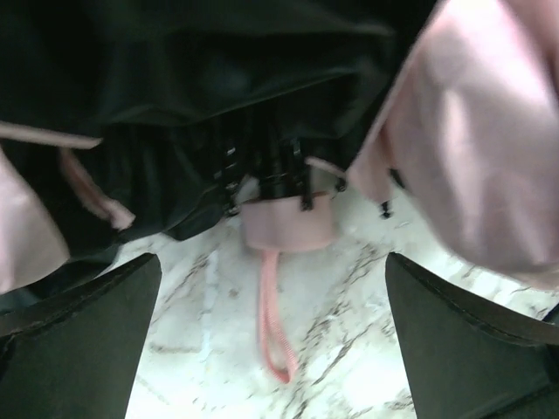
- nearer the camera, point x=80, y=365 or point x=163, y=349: point x=80, y=365
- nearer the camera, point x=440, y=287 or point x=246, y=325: point x=440, y=287
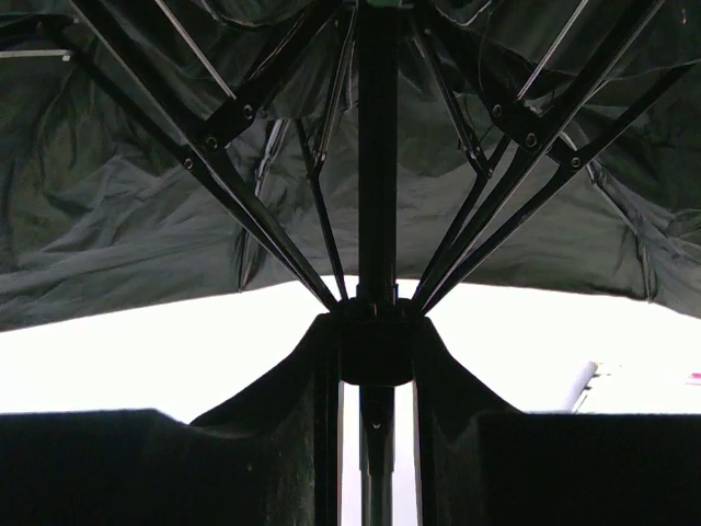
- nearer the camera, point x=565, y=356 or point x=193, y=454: point x=193, y=454
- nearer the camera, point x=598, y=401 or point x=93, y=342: point x=93, y=342
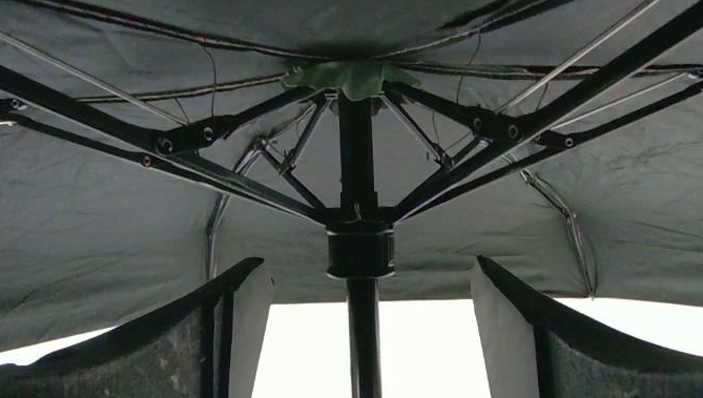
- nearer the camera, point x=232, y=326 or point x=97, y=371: point x=97, y=371
